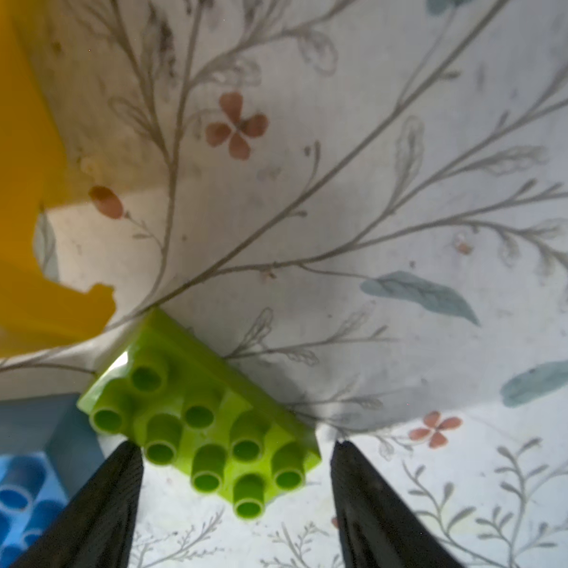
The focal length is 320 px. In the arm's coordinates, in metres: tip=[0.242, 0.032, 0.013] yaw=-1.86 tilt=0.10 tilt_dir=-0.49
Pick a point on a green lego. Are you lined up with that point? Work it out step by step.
Green lego: pixel (167, 395)
Spot straight below the gripper: (242, 460)
Offset right in the image ≈ -0.020 m
Offset up in the image ≈ 0.026 m
Image right, in the arm's axes = (cos(yaw), sin(yaw)) = (cos(-1.86), sin(-1.86)) = (-0.285, -0.958)
Image up, in the arm's axes = (-sin(yaw), cos(yaw)) = (0.958, -0.285)
Move = offset right · image right + offset up · image up = -0.020 · (-0.285, -0.958) + 0.026 · (0.958, -0.285) = (0.031, 0.012) m
New position = tip + move = (0.242, 0.032) + (0.031, 0.012) = (0.273, 0.044) m
Distance to move = √(0.031² + 0.012²) = 0.033 m
Lined up (within 0.02 m)? 0.033 ≥ 0.02, so no
